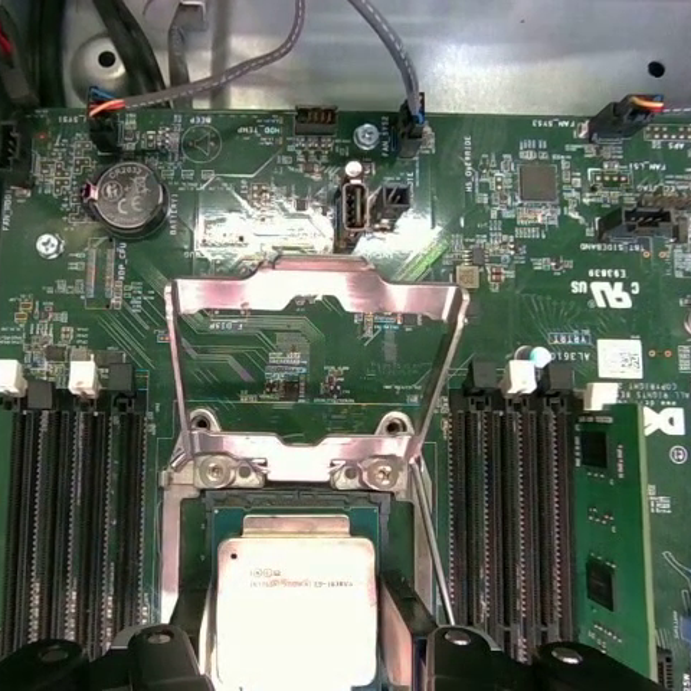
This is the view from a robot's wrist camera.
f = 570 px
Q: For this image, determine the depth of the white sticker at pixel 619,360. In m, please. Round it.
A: 0.17 metres
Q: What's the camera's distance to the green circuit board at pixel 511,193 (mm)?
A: 171 millimetres
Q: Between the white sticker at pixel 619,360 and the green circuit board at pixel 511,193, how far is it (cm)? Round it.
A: 6 centimetres
